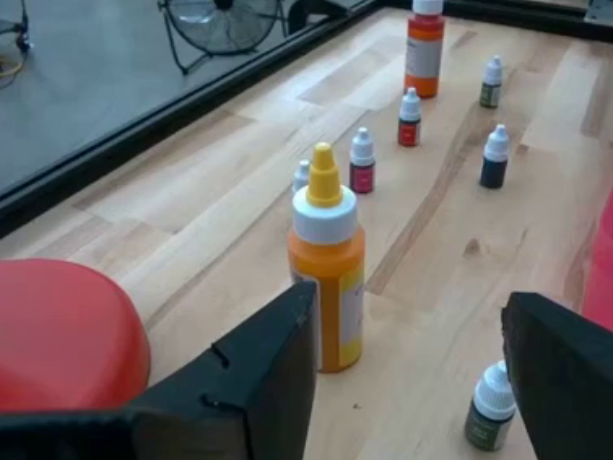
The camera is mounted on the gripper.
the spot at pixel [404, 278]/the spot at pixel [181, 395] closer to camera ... The spot at pixel [181, 395].
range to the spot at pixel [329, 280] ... 9in.
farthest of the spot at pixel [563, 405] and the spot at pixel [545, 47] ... The spot at pixel [545, 47].
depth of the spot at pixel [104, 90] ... 78in.
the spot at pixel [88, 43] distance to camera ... 92in.
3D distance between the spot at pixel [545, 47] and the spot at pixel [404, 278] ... 18in.
